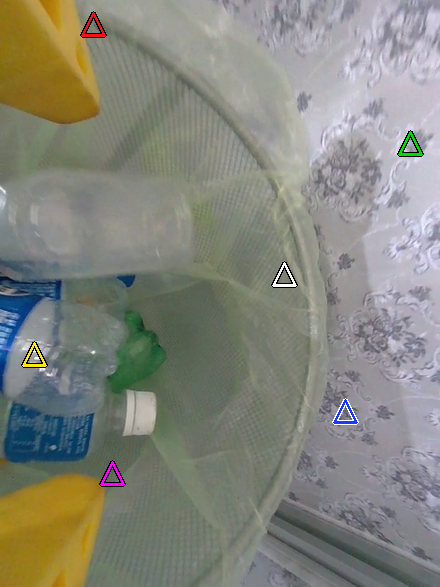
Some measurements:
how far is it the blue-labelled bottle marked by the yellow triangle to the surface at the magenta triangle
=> Somewhere around 4.2 inches.
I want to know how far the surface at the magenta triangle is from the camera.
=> I'd estimate 9.2 inches.
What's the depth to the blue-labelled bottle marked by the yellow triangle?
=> 6.9 inches.
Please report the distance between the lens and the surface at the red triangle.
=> Its depth is about 5.8 inches.
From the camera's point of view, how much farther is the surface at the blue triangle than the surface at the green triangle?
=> That's about 3.5 inches.
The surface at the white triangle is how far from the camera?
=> About 8.7 inches from the camera.
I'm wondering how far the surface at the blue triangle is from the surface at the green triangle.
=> That's roughly 8.0 inches.
